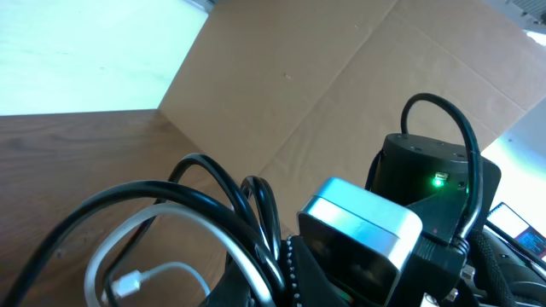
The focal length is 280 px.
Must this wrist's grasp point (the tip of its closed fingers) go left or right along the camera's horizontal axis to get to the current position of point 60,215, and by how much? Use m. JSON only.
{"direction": "left", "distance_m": 0.351}

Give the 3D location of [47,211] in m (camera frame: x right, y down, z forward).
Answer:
(-0.366, 0.092, 0.441)

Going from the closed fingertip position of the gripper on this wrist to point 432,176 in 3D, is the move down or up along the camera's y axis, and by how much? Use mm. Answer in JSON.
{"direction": "up", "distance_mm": 21}

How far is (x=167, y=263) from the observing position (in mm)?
504

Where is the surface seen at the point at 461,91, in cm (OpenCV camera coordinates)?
(45.9, -15.3, 67.5)

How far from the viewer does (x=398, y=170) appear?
0.17 meters

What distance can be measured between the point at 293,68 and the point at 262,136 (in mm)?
218

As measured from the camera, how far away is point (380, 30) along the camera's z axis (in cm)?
70.0

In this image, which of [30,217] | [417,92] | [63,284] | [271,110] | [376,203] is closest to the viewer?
[376,203]

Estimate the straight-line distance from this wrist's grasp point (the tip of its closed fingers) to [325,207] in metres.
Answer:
0.03

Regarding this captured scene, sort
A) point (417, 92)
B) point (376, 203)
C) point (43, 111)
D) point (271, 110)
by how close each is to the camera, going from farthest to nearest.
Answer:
point (271, 110) → point (417, 92) → point (43, 111) → point (376, 203)

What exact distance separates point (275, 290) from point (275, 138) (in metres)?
0.77

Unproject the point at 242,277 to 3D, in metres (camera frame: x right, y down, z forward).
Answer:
(-0.008, 0.030, 0.067)

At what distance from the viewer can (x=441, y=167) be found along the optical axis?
0.513ft

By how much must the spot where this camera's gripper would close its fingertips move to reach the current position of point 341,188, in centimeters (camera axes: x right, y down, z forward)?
(2.8, -2.0, 1.7)

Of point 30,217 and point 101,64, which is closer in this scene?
point 30,217

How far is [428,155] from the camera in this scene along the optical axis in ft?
0.52

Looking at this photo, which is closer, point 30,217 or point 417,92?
point 30,217

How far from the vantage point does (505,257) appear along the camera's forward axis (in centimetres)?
19.6

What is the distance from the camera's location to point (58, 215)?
0.45m

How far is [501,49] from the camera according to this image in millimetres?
636

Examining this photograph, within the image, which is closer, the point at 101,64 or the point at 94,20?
the point at 94,20

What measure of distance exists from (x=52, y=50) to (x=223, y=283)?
65.1cm

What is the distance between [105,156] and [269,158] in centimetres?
43.5

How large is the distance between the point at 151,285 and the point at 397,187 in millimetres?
448

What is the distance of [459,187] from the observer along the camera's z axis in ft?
0.52

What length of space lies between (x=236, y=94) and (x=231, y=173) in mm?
255
